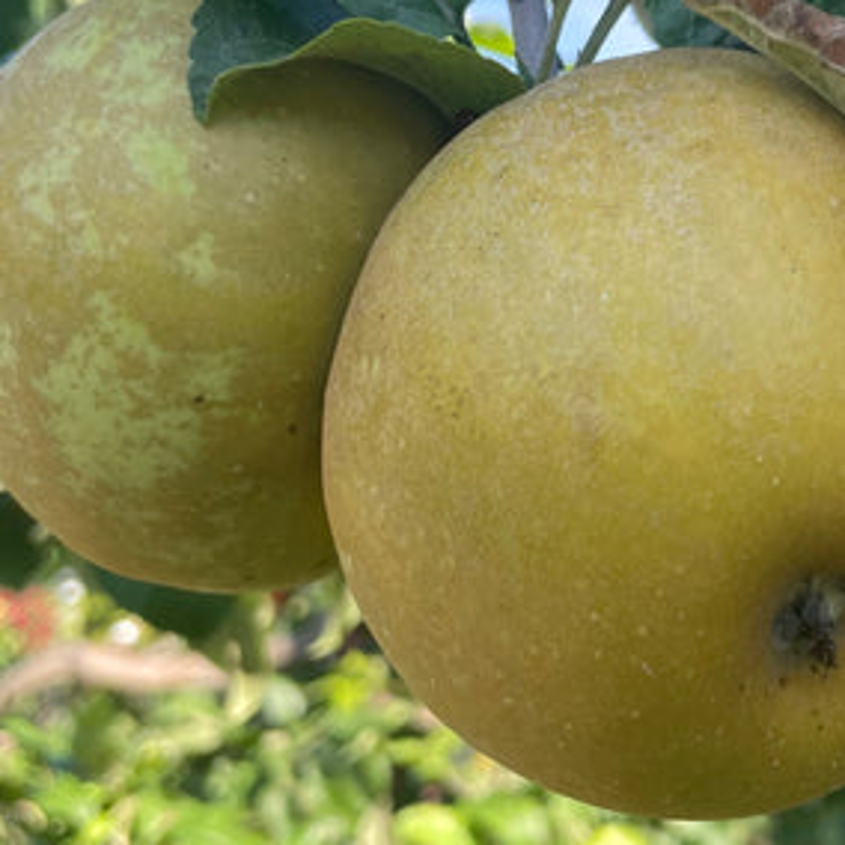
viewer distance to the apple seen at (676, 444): 29.9 centimetres.
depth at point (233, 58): 32.8 centimetres.
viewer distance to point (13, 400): 34.4 centimetres.
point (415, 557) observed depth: 31.0 centimetres.
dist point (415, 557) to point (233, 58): 6.4 centimetres.
